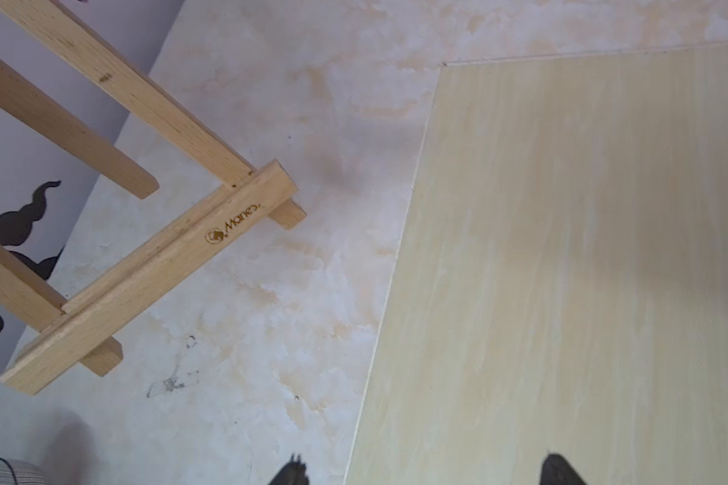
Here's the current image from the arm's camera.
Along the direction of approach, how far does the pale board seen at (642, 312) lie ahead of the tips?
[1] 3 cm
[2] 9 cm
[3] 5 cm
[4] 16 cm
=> [4] 16 cm
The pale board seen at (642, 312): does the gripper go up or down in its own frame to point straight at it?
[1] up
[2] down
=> [2] down
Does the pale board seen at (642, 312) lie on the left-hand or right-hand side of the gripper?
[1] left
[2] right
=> [2] right
